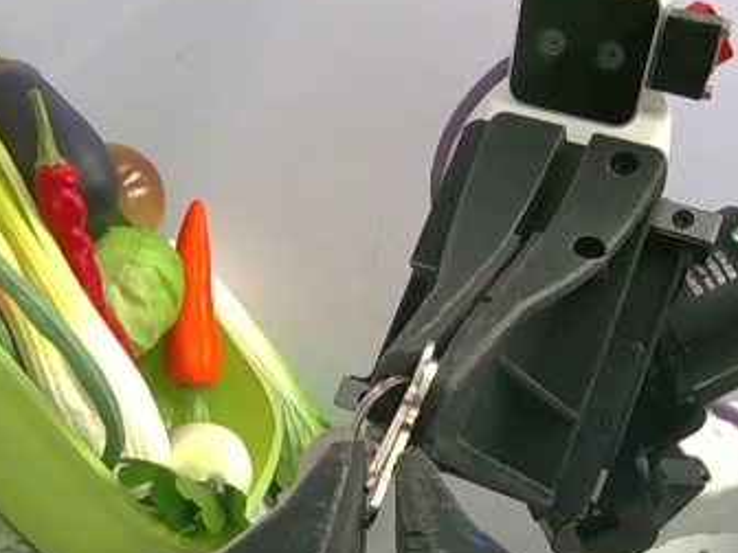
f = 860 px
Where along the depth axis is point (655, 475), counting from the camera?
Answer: 344 millimetres or so.
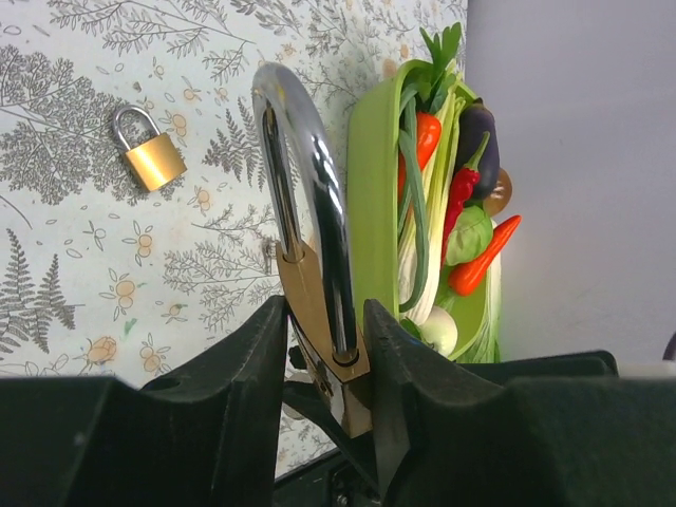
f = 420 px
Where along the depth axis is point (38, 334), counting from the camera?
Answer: 251 millimetres or so.
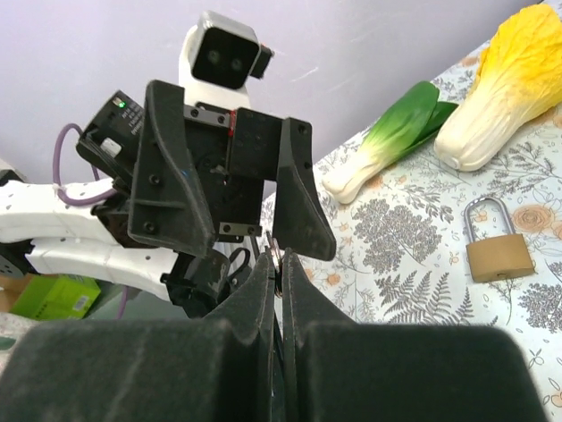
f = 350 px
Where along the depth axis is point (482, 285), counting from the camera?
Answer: 369 millimetres or so.
